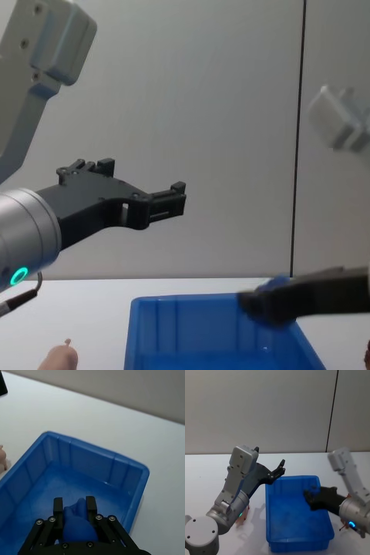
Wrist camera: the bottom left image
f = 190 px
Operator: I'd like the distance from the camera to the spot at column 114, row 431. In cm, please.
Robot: I'd estimate 42.4cm.
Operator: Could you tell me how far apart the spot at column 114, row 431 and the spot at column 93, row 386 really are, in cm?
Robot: roughly 16.1cm
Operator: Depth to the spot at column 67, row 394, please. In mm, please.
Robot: 503mm from the camera.
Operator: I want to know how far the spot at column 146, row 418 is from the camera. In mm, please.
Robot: Roughly 453mm.
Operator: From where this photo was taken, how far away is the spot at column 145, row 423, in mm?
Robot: It's 442mm away.
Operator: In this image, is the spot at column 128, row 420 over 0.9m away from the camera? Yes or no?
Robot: No
